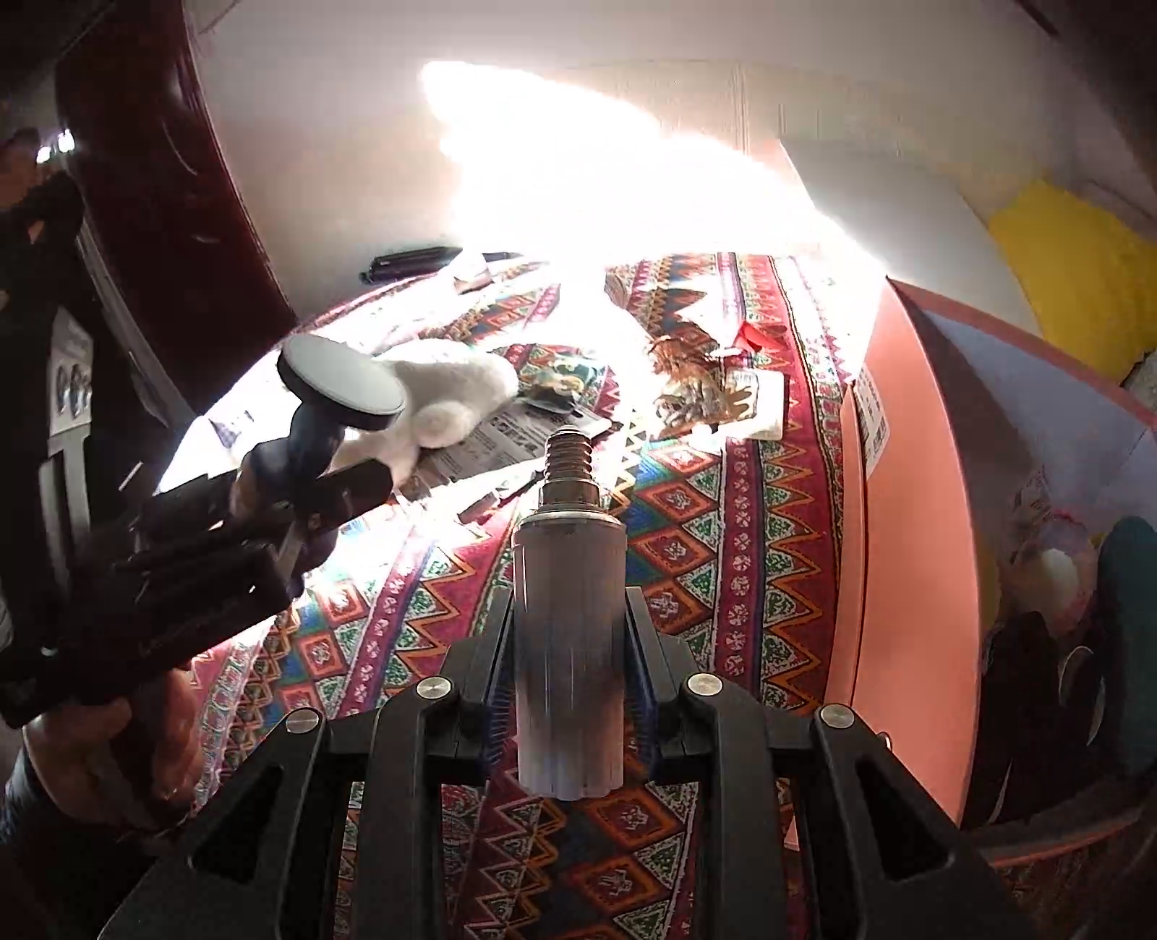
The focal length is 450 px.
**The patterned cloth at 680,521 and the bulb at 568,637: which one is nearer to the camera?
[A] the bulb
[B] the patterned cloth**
A

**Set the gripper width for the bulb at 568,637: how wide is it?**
2.8 cm

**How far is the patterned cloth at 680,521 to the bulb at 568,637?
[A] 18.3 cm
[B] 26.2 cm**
A

